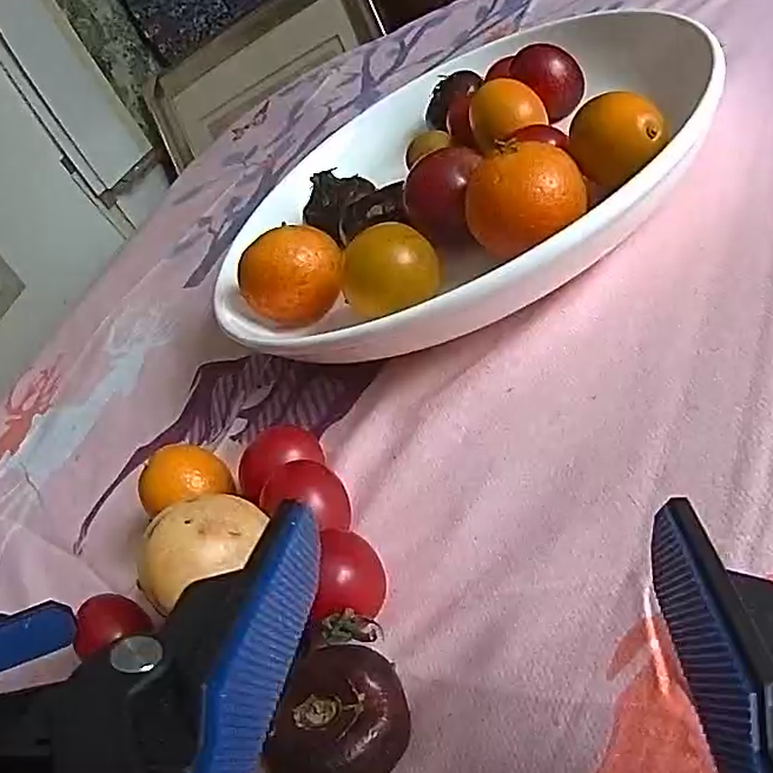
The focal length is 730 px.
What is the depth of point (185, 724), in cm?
6.9
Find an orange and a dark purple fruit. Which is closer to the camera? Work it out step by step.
Orange: at (526, 189), depth ≈ 24.9 cm
Dark purple fruit: at (342, 721), depth ≈ 14.6 cm
Depths: 14.6 < 24.9
Closer: dark purple fruit
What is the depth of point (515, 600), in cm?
17.2
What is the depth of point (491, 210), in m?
0.254
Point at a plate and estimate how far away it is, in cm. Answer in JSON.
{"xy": [662, 57], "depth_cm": 32.1}
